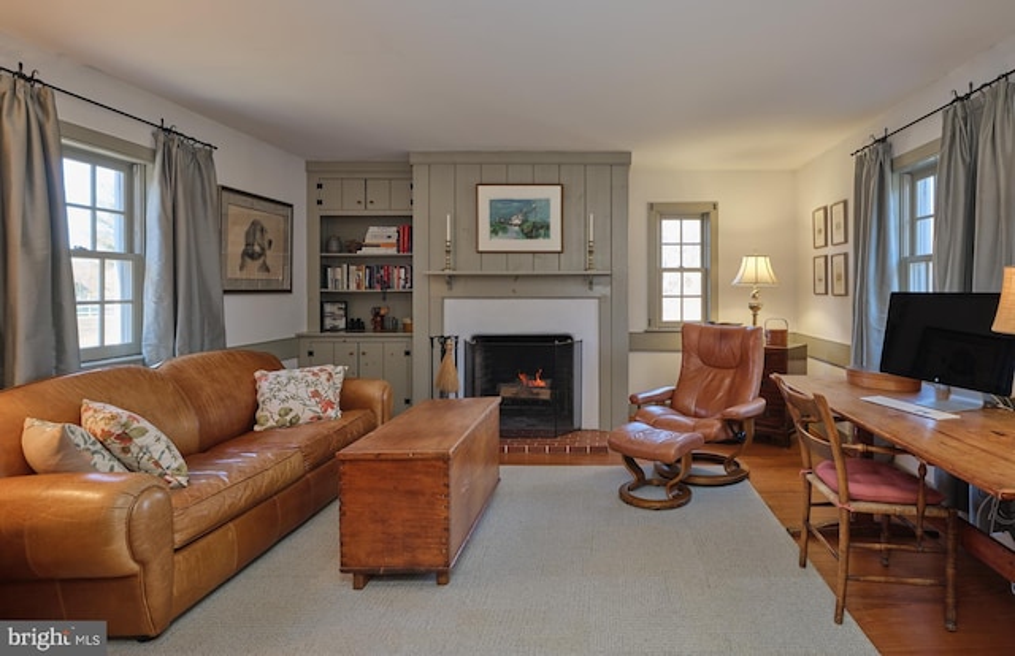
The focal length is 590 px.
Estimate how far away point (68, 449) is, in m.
2.150
